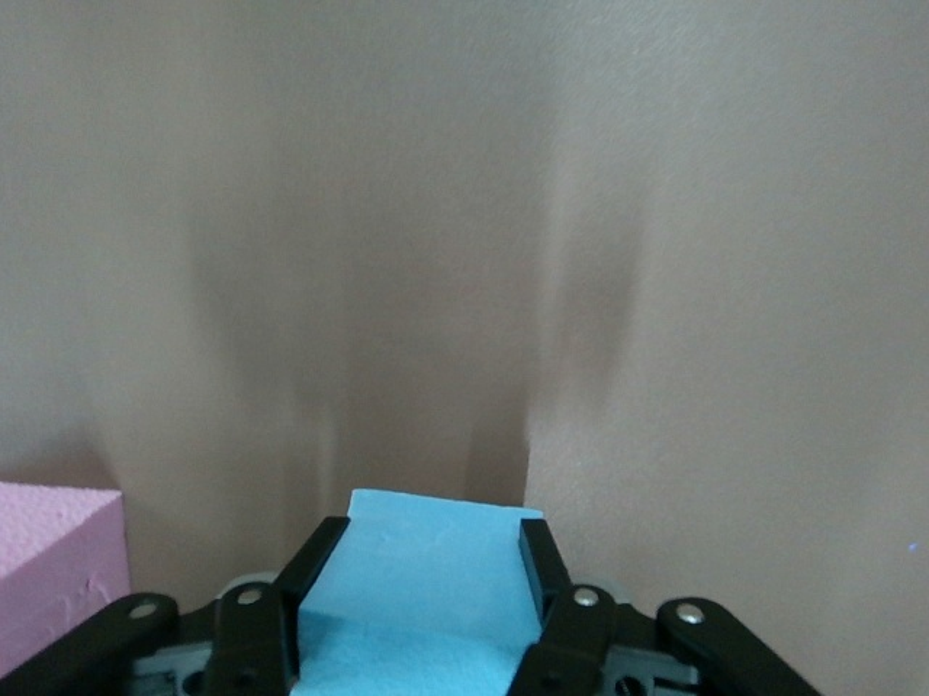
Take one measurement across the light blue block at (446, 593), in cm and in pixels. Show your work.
Actual size ≈ 4.8 cm
Edges: (311, 592), (530, 595)
Size in the image = √((530 − 311)² + (595 − 592)²) = 219 px
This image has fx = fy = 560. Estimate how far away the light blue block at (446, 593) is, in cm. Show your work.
Distance from the camera = focal length × actual size / size in the image = 560 × 4.8 / 219 = 12.3 cm
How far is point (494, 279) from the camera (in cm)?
18.1
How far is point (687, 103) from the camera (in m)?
0.167
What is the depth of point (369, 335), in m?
0.187
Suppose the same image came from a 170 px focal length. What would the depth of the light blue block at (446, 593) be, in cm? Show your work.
Distance from the camera = focal length × actual size / size in the image = 170 × 4.8 / 219 = 3.7 cm
